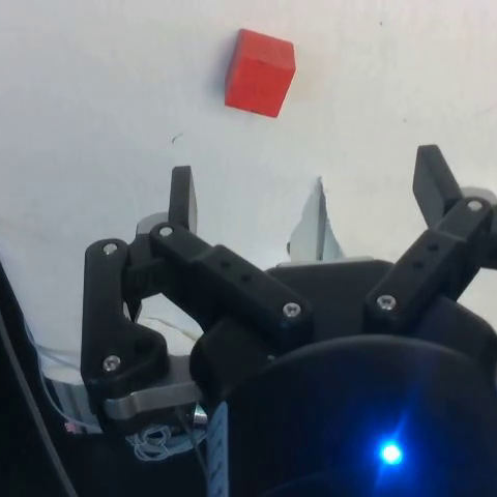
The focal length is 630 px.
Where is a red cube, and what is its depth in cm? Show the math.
Location: (262, 67)
Opposite edges: (250, 111), (271, 37)
Apparent size = sqrt((271 - 250)^2 + (111 - 37)^2) = 77 px
Actual size ≈ 6.5 cm
Depth = focal length * actual size / apparent size = 630 * 6.5 / 77 = 53.2 cm
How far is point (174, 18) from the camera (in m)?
0.549
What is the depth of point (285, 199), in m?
0.684
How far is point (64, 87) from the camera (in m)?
0.597
